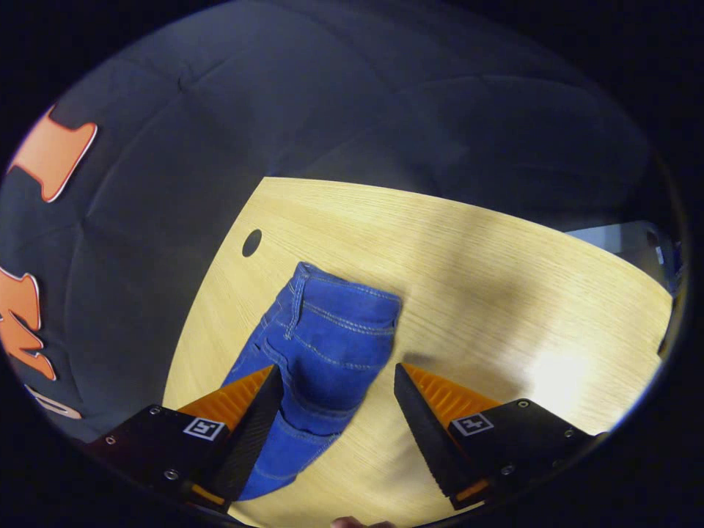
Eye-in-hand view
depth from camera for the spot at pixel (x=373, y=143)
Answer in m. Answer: Approx. 0.503 m
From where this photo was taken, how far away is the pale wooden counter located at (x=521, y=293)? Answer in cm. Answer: Approx. 14.2 cm
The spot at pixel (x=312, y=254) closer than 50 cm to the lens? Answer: Yep
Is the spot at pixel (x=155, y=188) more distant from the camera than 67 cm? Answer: Nope
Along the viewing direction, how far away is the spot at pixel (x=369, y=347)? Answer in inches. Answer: Approx. 6.2 in
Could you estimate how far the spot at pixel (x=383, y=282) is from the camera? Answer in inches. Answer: Approx. 8.4 in
